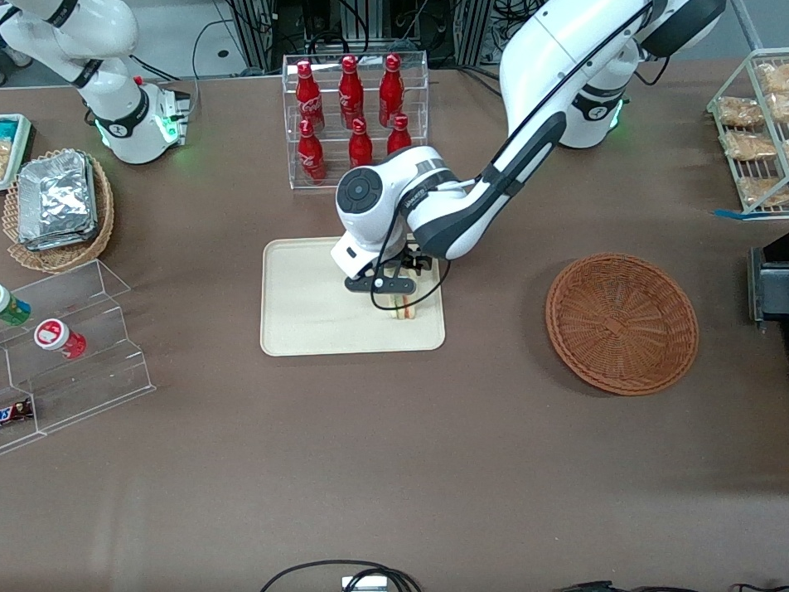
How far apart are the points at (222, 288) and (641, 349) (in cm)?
85.4
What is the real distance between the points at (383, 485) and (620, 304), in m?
0.59
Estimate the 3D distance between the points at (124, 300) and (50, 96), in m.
0.64
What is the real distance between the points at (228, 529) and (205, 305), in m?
0.44
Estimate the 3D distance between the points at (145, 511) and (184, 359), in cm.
29.0
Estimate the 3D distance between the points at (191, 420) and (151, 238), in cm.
43.0
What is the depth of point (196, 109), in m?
1.35
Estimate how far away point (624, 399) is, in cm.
103.5
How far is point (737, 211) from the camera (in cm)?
117.2
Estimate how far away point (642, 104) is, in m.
1.30
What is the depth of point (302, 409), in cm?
106.3
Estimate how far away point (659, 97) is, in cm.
130.3
